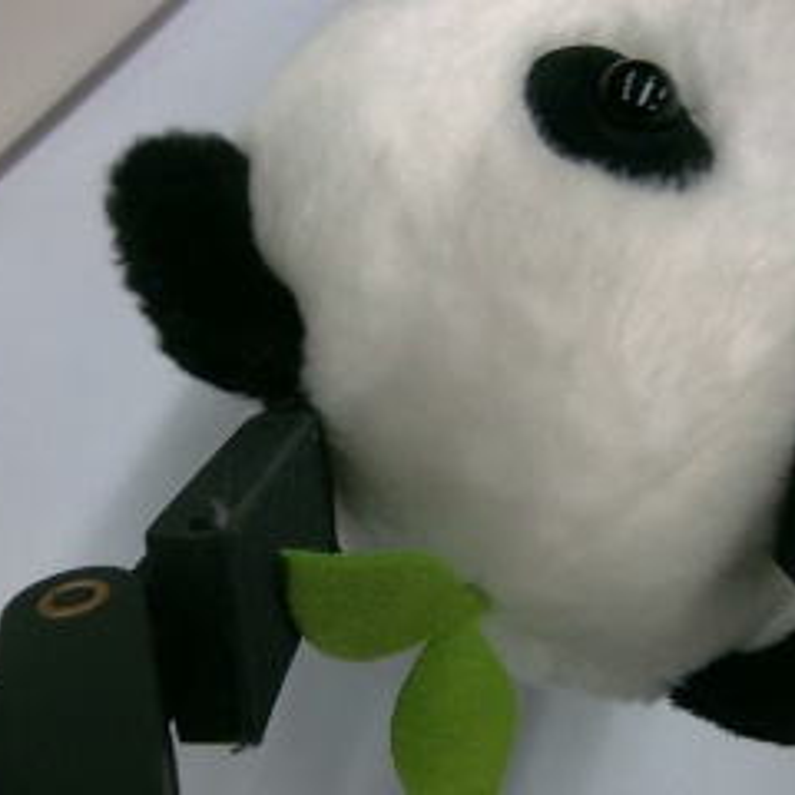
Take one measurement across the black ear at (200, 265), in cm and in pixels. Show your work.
Actual span: about 3.3 cm
Edges: (157, 138), (245, 395)
Span in pixels = sqrt((245 - 157)^2 + (395 - 138)^2) = 272 px
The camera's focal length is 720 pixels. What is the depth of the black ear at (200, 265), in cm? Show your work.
Depth = focal length * actual span / span in pixels = 720 * 3.3 / 272 = 8.7 cm
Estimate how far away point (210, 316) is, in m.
0.086
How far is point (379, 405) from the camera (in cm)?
8.9
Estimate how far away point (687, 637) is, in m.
0.103
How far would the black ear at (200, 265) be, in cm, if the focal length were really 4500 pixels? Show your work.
Depth = focal length * actual span / span in pixels = 4500 * 3.3 / 272 = 54.6 cm
